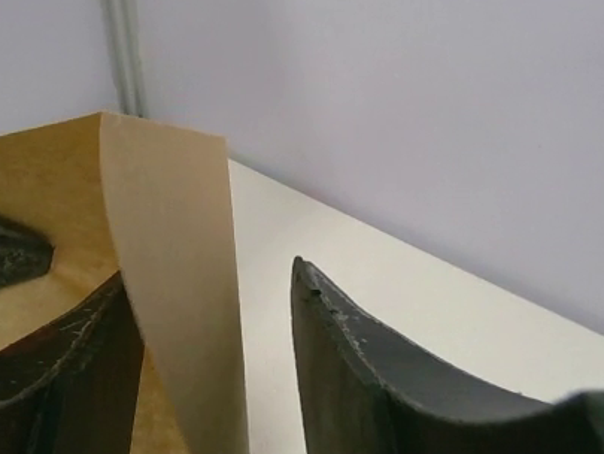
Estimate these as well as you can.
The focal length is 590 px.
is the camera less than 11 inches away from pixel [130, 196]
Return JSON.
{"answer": true}
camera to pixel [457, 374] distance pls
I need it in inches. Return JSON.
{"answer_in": 3.4}
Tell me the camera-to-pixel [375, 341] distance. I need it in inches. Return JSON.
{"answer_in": 3.8}
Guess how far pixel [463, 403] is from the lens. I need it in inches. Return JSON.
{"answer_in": 2.7}
